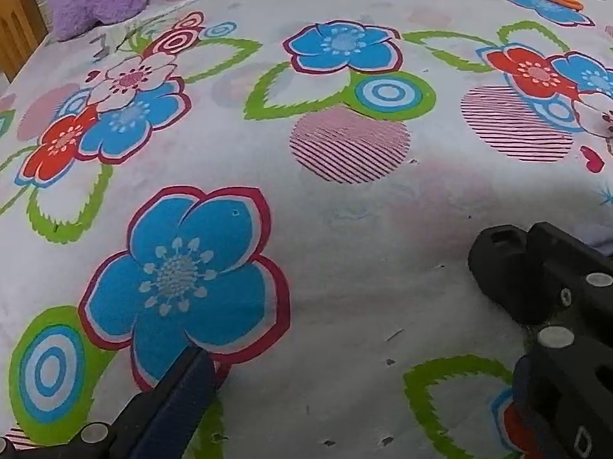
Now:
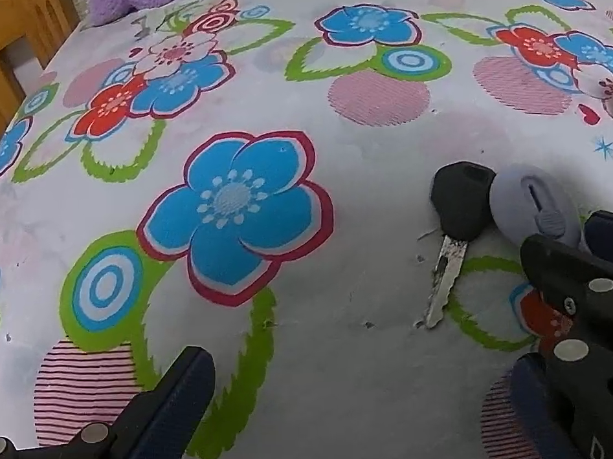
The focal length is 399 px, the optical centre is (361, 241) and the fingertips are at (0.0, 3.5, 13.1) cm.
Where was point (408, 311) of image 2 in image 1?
[373, 426]
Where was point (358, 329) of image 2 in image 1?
[317, 447]
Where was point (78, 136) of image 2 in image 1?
[27, 178]
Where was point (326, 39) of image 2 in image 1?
[294, 64]
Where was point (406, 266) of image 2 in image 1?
[373, 371]
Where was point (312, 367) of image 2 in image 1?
out of view
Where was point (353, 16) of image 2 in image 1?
[326, 35]
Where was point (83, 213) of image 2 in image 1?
[25, 279]
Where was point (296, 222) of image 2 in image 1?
[247, 311]
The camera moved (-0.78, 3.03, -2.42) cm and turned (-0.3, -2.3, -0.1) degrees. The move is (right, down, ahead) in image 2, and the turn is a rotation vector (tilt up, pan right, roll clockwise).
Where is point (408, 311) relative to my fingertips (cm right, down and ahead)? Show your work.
Match in image 1: (373, 426)
Lens distortion: too large to triangulate
Estimated depth ≈ 13.0 cm
Right of the camera = (x − centre x) × depth / focal length = (408 − 361) × 13.0 / 399 = 1.5 cm
Down from the camera = (y − centre y) × depth / focal length = (311 − 241) × 13.0 / 399 = 2.3 cm
Offset = (right, down, depth) − fingertips = (1.5, 2.3, 13.0) − (0.0, 3.5, 13.1) = (1.5, -1.2, -0.1) cm
Is that point where the fingertips would close? maybe
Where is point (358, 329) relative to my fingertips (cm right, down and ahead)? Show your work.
Match in image 1: (317, 447)
Lens distortion: too large to triangulate
Estimated depth ≈ 12.8 cm
Right of the camera = (x − centre x) × depth / focal length = (358 − 361) × 12.8 / 399 = -0.1 cm
Down from the camera = (y − centre y) × depth / focal length = (329 − 241) × 12.8 / 399 = 2.8 cm
Offset = (right, down, depth) − fingertips = (-0.1, 2.8, 12.8) − (0.0, 3.5, 13.1) = (-0.1, -0.7, -0.3) cm
Is that point where the fingertips would close? yes
